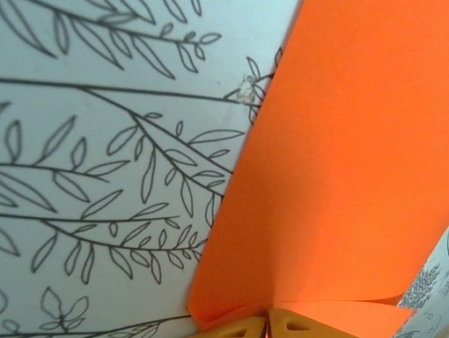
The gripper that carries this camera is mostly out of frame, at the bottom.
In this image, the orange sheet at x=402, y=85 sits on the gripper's right.
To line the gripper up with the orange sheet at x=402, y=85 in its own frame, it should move 3.1 centimeters to the right and 6.1 centimeters up.
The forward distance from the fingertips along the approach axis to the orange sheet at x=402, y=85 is 1.3 centimeters.
